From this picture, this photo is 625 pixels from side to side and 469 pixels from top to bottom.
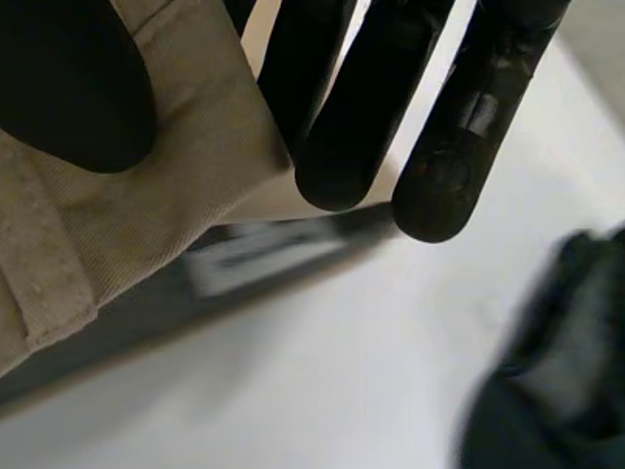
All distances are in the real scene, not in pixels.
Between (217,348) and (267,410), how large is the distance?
28mm

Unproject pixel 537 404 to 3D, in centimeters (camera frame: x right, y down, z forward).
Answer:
(9.3, 7.1, 26.8)

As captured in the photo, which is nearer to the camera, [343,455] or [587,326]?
[343,455]

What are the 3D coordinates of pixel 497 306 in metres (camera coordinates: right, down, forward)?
(0.095, 0.037, 0.330)

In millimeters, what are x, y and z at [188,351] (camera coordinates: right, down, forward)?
(-41, 39, 200)

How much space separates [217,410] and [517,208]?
259 mm

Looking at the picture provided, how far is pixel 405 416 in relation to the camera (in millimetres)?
253

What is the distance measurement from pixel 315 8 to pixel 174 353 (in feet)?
0.391

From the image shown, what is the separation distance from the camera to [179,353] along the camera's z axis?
0.198m

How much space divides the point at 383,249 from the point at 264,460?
0.397 feet

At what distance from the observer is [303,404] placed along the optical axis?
222mm

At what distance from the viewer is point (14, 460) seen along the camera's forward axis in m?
0.153

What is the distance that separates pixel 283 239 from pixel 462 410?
0.364ft

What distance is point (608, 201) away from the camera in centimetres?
50.4

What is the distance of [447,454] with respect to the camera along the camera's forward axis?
0.849 feet

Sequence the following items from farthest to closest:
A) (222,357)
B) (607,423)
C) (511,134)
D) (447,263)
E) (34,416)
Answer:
1. (511,134)
2. (447,263)
3. (607,423)
4. (222,357)
5. (34,416)

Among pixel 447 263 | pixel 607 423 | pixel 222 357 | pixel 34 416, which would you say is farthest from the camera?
pixel 447 263

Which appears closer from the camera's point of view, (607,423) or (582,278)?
(607,423)

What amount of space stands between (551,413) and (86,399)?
18.9cm

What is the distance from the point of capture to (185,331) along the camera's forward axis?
20.3 cm

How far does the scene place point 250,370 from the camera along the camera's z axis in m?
0.214

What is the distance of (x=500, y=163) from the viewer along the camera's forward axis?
40.4 cm

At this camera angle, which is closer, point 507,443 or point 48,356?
point 48,356
